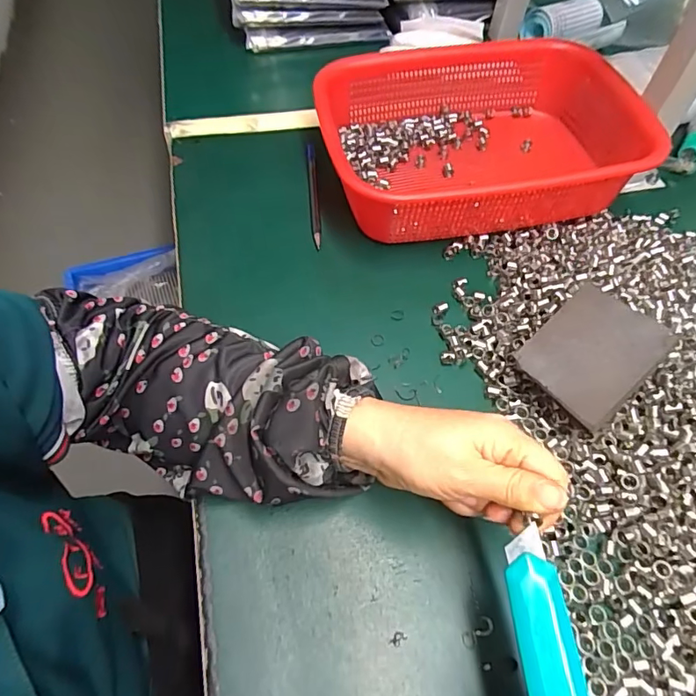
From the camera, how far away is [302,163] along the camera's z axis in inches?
19.72

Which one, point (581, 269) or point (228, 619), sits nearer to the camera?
point (228, 619)

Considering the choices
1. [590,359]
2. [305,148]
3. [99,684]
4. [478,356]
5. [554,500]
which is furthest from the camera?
[305,148]

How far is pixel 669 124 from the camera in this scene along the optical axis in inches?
18.00

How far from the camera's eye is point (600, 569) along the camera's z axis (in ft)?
0.991

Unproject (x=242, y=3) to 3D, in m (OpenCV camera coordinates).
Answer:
(-0.128, -0.419, 0.603)

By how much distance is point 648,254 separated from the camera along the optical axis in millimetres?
418

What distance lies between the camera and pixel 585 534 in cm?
31.2

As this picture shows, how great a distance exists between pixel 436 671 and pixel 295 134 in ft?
1.637

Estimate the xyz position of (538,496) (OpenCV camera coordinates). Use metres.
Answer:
(0.093, 0.073, 0.242)

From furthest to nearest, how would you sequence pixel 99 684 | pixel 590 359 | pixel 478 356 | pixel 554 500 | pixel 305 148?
pixel 305 148 > pixel 478 356 > pixel 590 359 > pixel 99 684 > pixel 554 500

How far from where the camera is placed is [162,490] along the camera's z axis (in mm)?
547

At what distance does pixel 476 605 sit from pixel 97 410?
0.832 feet

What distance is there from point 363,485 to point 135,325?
0.174m

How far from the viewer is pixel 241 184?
48.6 cm

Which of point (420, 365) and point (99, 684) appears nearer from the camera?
point (99, 684)

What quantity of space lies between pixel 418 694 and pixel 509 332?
248mm

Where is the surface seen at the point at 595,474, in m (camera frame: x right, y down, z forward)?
(0.165, 0.085, 0.330)

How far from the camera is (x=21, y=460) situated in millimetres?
257

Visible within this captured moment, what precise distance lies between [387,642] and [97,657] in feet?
0.516

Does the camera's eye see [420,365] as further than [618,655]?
Yes

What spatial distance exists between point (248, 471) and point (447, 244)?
274 millimetres

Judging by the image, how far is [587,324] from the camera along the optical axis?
33.9 centimetres
